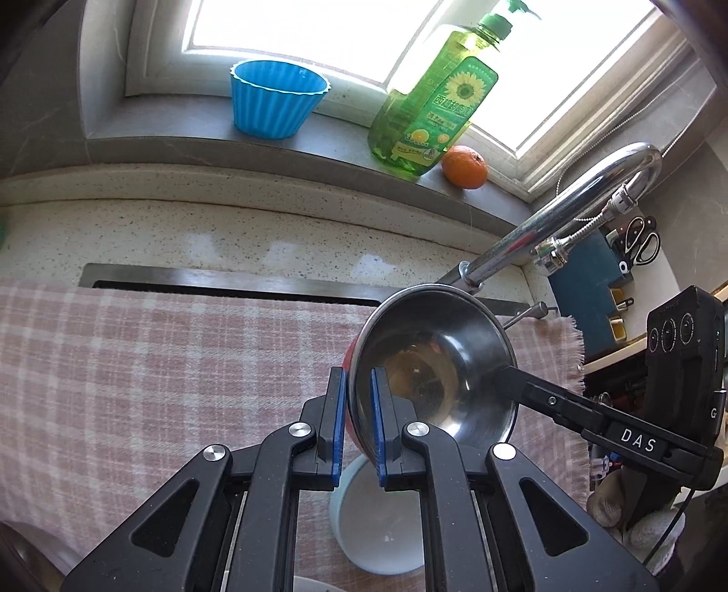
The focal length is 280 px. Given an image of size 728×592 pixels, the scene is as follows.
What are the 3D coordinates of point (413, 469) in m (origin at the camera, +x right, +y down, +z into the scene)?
(0.015, 0.046, 0.066)

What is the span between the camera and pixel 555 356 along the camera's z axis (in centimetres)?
42.3

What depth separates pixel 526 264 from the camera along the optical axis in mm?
536

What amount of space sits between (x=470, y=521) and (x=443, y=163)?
0.42 meters

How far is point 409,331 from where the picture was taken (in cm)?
16.7

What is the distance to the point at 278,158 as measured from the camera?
271 millimetres

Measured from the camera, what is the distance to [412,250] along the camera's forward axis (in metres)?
0.41

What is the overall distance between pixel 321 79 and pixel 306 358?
310 mm

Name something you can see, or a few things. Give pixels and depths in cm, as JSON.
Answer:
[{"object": "pale blue bowl", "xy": [377, 524], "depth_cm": 18.9}, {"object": "green soap bottle", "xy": [432, 109], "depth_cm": 24.4}, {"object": "blue fluted cup", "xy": [277, 98], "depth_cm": 20.5}, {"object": "pink checked cloth", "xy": [159, 374], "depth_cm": 17.4}, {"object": "orange", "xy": [464, 166], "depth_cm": 34.7}]

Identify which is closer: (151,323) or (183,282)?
(151,323)

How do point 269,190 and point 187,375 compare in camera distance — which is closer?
point 187,375

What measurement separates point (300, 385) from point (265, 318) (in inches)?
2.60

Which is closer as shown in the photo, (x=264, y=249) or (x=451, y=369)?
(x=451, y=369)

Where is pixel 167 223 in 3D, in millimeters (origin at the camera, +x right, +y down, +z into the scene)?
(-221, -90, 257)

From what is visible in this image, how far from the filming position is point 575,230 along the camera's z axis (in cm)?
44.3

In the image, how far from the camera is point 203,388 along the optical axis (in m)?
0.19

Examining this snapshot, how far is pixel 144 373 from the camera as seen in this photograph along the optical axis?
0.17m

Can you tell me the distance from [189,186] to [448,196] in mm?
341
